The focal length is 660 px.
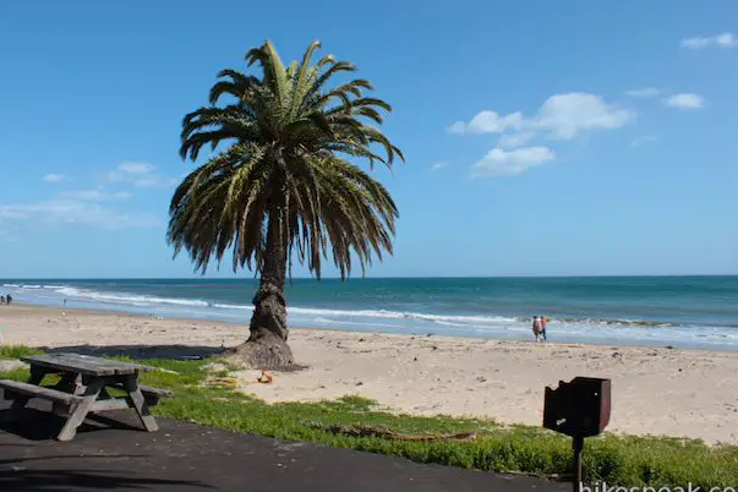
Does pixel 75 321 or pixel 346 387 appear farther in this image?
pixel 75 321

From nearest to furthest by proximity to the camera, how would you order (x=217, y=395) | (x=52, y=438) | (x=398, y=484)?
(x=398, y=484), (x=52, y=438), (x=217, y=395)

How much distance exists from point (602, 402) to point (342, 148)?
46.2ft

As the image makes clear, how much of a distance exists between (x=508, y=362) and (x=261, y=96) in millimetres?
10398

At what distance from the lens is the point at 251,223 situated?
1658 centimetres

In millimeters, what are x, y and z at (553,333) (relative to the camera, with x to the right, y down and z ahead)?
(10183, 4820, 36514)

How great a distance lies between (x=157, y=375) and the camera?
12667mm

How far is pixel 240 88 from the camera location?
16884 millimetres

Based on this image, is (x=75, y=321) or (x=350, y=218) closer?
(x=350, y=218)

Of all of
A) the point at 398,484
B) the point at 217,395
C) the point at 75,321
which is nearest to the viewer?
the point at 398,484

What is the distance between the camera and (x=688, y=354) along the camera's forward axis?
76.8 feet

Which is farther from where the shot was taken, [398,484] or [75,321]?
[75,321]

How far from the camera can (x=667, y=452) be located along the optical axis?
6796mm

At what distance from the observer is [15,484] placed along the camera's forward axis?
5.20 metres

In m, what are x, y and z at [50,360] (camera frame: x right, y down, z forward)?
(-3.84, 1.38, 7.95)

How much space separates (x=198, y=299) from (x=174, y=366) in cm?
6545

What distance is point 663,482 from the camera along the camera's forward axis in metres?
5.26

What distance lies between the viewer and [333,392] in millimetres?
13709

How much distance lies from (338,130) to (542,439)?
1114 cm

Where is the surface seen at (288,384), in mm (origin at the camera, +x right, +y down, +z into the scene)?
(-1767, 3034, 14454)

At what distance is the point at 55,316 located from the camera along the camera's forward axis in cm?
3919

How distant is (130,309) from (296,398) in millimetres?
45362

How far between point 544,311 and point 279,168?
44.9 metres
